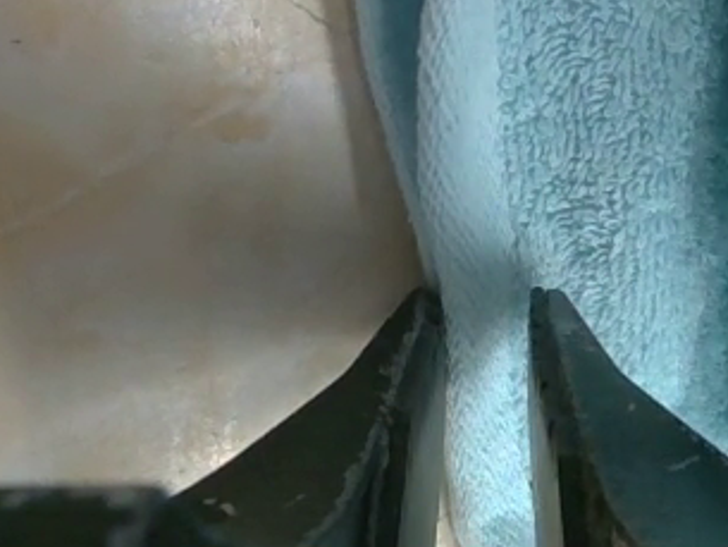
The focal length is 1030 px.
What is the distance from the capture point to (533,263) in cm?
14.6

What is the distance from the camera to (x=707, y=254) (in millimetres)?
158

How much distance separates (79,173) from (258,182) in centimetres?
2.2

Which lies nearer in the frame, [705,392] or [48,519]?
[48,519]

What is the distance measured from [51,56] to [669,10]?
81 millimetres

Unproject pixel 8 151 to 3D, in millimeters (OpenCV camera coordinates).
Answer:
(-37, -13, 111)

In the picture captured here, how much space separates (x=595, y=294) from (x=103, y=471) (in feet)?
0.237

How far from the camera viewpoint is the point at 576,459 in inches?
3.42

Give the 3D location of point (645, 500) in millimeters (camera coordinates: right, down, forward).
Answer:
(21, 17, 76)

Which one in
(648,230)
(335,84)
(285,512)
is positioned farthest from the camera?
(648,230)

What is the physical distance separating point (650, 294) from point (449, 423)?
0.120ft

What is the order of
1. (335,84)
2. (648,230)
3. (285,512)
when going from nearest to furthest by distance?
1. (285,512)
2. (335,84)
3. (648,230)

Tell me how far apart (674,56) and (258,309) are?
0.067m

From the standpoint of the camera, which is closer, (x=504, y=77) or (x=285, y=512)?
(x=285, y=512)

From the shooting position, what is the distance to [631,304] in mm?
156

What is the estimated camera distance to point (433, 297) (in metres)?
0.140

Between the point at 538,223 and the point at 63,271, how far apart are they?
0.063 metres

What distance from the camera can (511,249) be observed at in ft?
0.465

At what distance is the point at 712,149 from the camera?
0.491 feet

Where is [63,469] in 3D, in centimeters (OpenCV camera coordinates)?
(-3.6, 2.4, 13.4)

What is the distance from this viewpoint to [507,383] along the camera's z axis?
155 mm

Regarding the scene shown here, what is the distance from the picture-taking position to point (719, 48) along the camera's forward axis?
143mm

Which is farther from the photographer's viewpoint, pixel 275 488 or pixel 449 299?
pixel 449 299
